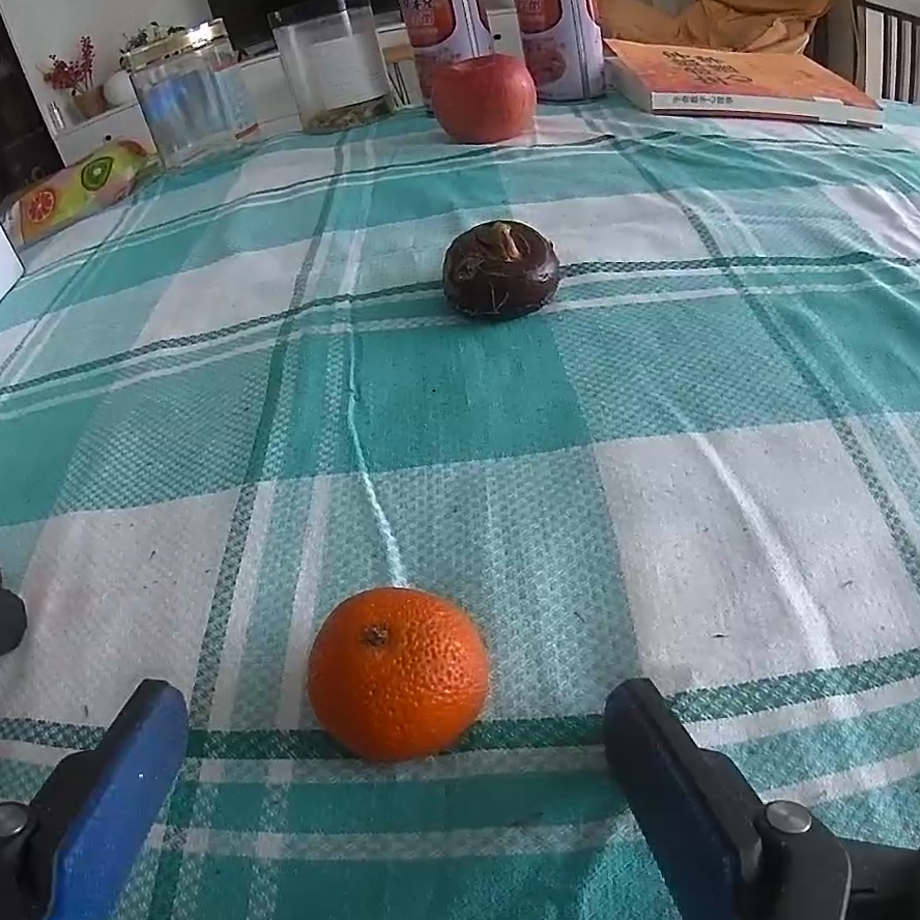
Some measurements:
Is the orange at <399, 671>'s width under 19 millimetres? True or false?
false
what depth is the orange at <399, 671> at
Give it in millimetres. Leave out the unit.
113
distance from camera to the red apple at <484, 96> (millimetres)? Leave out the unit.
329
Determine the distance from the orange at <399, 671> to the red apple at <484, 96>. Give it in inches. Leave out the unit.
14.3
